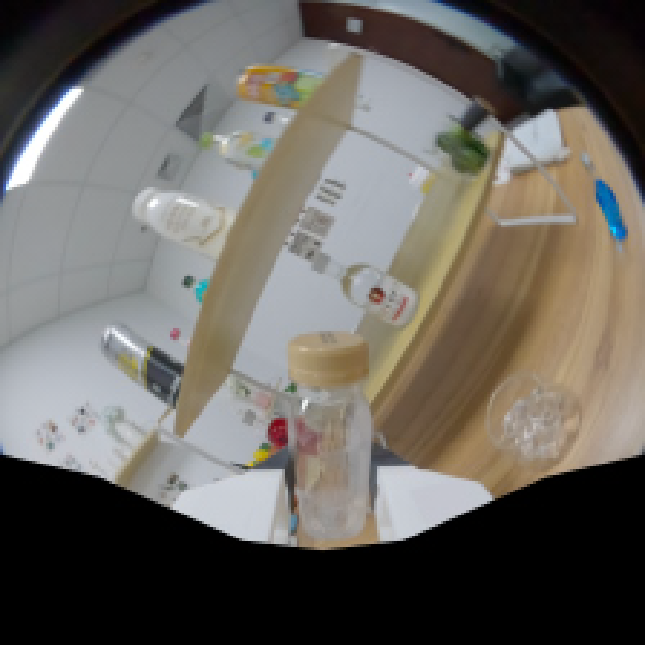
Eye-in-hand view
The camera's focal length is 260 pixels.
Let me know the depth of the red-labelled bottle at [381, 295].
A. 14 cm
B. 21 cm
C. 9 cm
Answer: B. 21 cm
Can you tell how far the dark bottle at [145, 367] is from the camera?
A. 39 cm
B. 23 cm
Answer: B. 23 cm
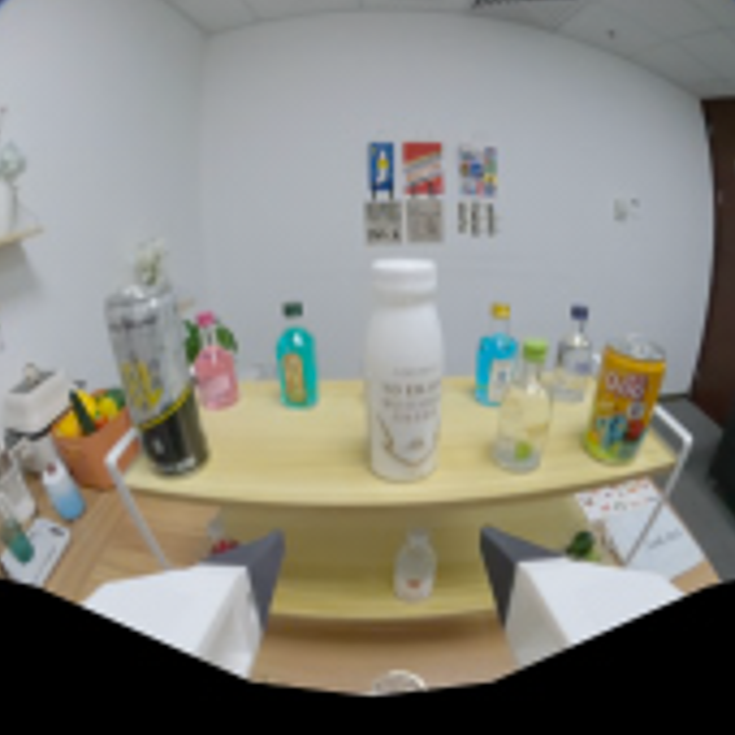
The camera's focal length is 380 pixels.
Let me know the depth of the wooden shelf at [322, 482].
A. 26 cm
B. 7 cm
C. 14 cm
Answer: A. 26 cm
Can you tell how far the white bottle at [404, 369] is from the camera?
A. 14 cm
B. 23 cm
Answer: B. 23 cm
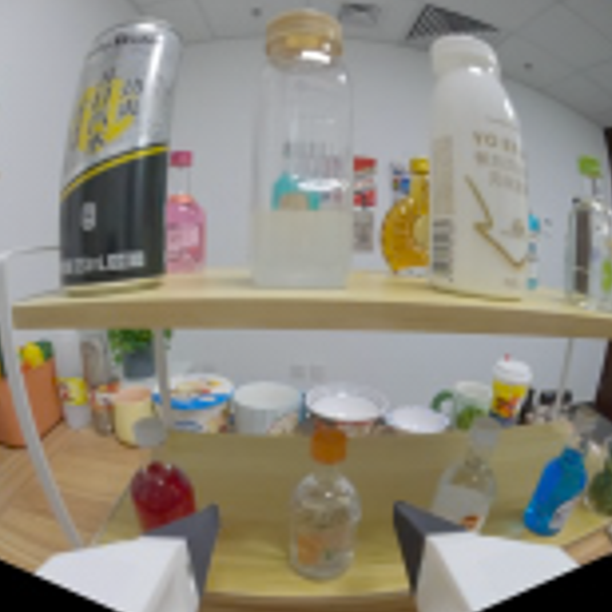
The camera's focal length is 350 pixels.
Let me know the depth of the orange pot at [5, 403].
A. 22 cm
B. 83 cm
C. 43 cm
D. 11 cm
Answer: C. 43 cm
Can you tell how far the red bottle at [156, 490] is from the camera?
A. 8 cm
B. 16 cm
C. 4 cm
Answer: B. 16 cm
